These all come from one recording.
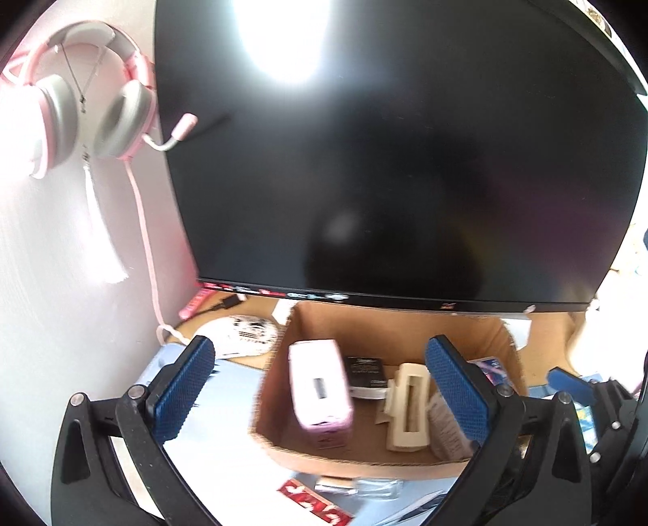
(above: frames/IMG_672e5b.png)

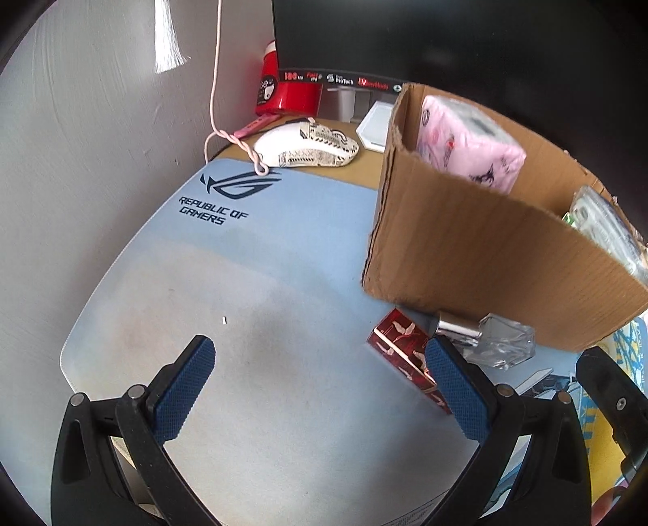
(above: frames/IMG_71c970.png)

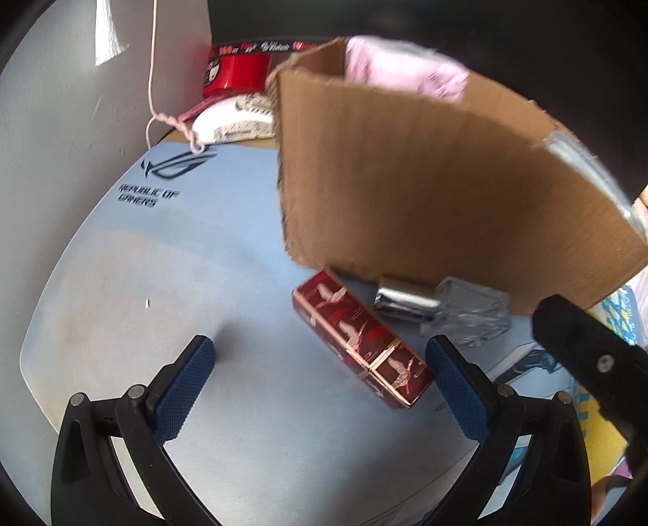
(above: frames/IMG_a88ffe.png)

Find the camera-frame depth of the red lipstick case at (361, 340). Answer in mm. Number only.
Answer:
101
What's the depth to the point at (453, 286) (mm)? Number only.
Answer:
107
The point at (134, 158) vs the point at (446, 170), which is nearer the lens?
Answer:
point at (446, 170)
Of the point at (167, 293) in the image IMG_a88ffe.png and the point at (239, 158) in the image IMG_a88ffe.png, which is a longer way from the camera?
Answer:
point at (239, 158) in the image IMG_a88ffe.png
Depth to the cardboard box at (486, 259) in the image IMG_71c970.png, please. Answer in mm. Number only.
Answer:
95
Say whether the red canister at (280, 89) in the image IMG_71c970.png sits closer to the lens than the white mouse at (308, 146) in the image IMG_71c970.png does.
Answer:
Nope
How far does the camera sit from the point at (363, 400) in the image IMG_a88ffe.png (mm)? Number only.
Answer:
106
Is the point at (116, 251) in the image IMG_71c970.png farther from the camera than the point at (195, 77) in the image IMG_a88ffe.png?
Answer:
Nope
